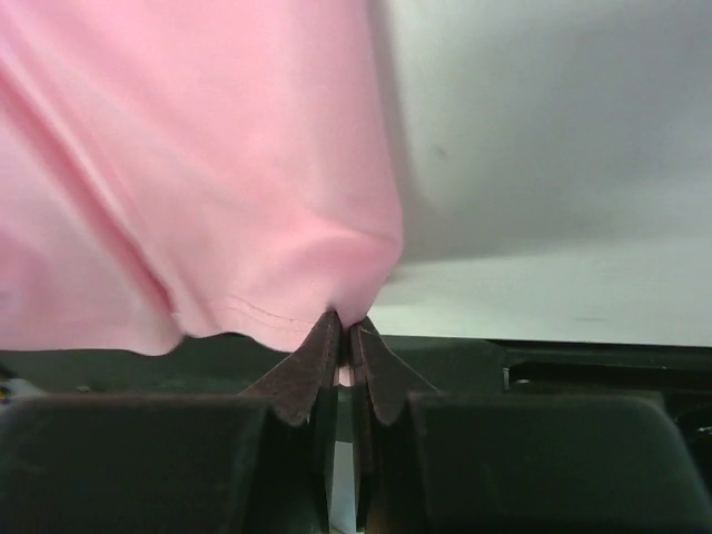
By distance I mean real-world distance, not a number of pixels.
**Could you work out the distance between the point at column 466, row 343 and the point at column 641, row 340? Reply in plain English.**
Between the point at column 466, row 343 and the point at column 641, row 340, the distance is 0.064 meters.

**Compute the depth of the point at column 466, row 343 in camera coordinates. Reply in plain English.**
From where the picture was taken, the point at column 466, row 343 is about 0.188 meters away.

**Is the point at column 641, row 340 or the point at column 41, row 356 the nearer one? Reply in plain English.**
Of the point at column 641, row 340 and the point at column 41, row 356, the one in front from the camera's view is the point at column 641, row 340.

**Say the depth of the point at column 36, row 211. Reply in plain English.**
The point at column 36, row 211 lies at roughly 0.178 meters from the camera.

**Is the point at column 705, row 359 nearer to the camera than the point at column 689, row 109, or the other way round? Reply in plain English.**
Between the point at column 689, row 109 and the point at column 705, row 359, the one more in the foreground is the point at column 689, row 109.

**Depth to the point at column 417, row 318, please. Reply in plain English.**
From where the picture was taken, the point at column 417, row 318 is about 0.183 meters away.

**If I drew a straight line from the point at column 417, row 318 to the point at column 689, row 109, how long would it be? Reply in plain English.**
The point at column 417, row 318 and the point at column 689, row 109 are 0.114 meters apart.

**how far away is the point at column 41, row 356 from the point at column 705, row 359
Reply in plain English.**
The 3D distance between the point at column 705, row 359 and the point at column 41, row 356 comes to 0.412 meters.

